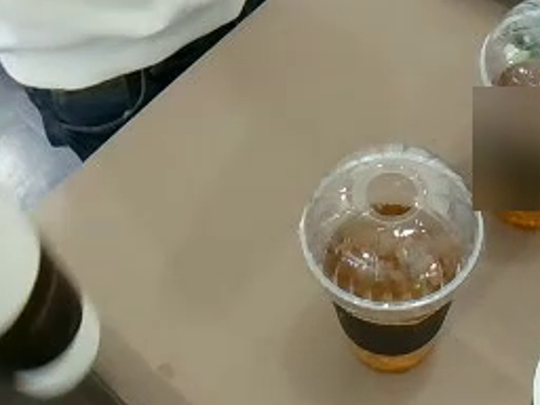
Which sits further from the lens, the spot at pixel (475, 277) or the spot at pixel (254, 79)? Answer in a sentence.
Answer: The spot at pixel (254, 79) is farther.
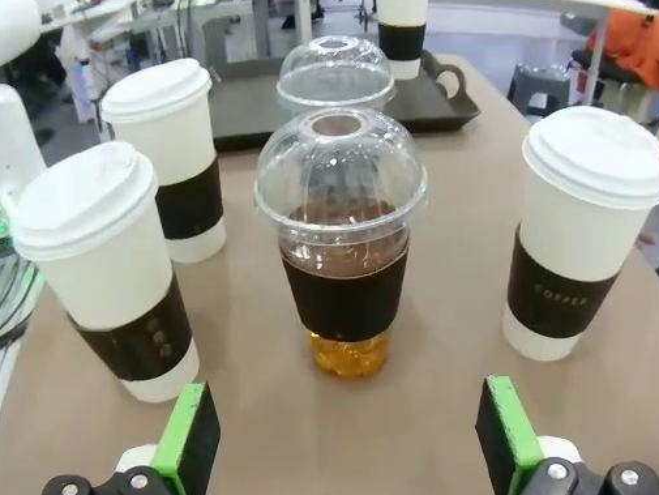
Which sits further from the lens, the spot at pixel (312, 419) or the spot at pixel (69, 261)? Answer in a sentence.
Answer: The spot at pixel (312, 419) is farther.
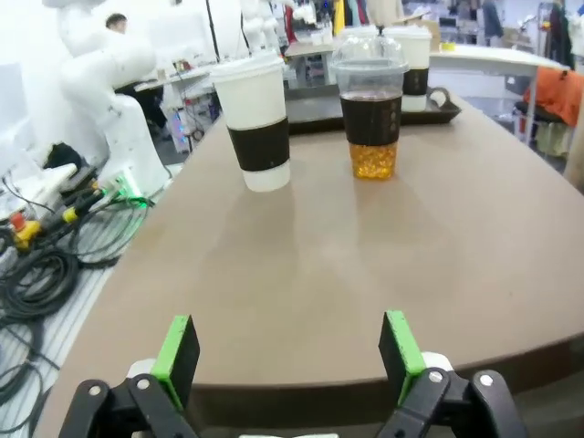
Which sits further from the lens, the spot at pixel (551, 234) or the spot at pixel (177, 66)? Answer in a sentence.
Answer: The spot at pixel (177, 66) is farther.
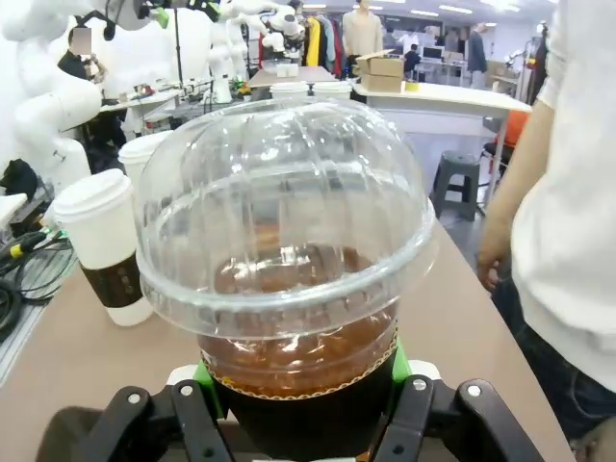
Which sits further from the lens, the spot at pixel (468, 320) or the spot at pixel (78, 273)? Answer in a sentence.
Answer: The spot at pixel (78, 273) is farther.
